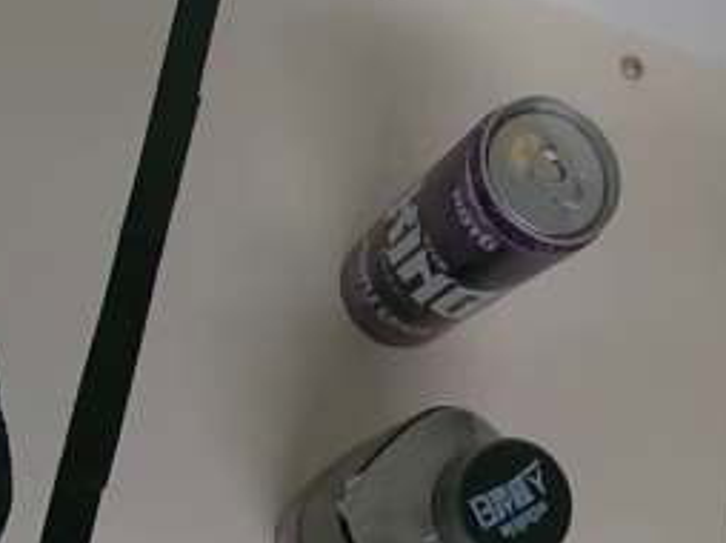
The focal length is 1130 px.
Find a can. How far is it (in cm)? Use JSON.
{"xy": [518, 195], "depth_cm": 38.1}
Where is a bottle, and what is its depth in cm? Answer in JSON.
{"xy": [418, 532], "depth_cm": 35.0}
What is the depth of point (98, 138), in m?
0.48
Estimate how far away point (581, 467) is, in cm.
53.3
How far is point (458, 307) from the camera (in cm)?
44.8
